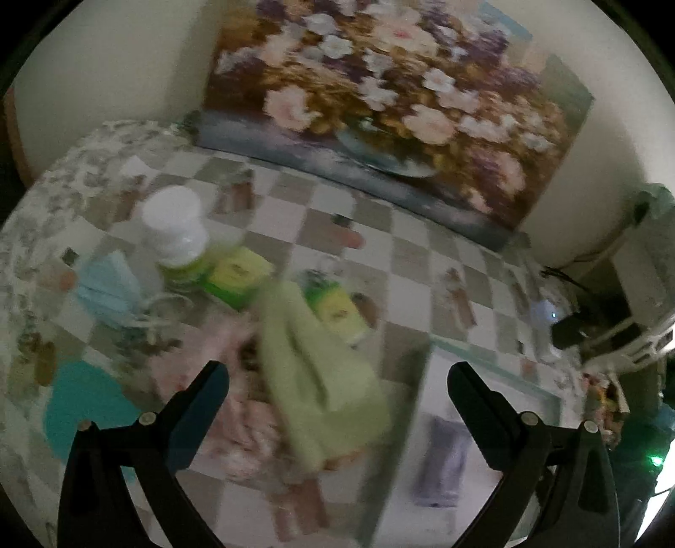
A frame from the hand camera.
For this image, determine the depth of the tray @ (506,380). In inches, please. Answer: approx. 11.1in
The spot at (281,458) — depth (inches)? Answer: approx. 7.6in
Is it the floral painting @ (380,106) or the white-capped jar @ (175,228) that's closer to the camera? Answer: the white-capped jar
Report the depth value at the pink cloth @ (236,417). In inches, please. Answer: approx. 6.2in
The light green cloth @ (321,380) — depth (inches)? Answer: approx. 7.7in
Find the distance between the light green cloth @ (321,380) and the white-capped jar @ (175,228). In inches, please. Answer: approx. 6.4in
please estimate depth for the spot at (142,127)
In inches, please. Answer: approx. 13.9in
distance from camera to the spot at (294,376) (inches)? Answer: approx. 7.5in
